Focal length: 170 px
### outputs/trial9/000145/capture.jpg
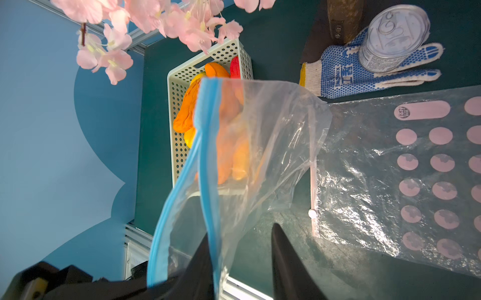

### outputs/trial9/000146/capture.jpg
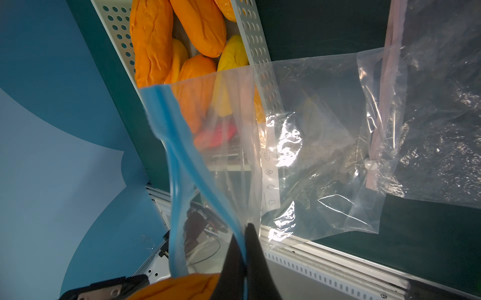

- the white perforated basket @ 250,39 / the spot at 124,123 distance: 57.2 cm
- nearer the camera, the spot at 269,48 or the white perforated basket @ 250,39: The white perforated basket @ 250,39
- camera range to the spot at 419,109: 20.0 cm
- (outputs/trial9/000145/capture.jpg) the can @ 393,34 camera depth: 25.4 cm
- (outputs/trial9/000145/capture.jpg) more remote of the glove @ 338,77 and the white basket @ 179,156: The white basket
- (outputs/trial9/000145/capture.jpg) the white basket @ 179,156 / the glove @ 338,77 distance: 42.6 cm
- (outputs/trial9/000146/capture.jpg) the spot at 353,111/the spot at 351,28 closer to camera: The spot at 351,28
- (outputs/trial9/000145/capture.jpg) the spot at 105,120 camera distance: 64.2 cm
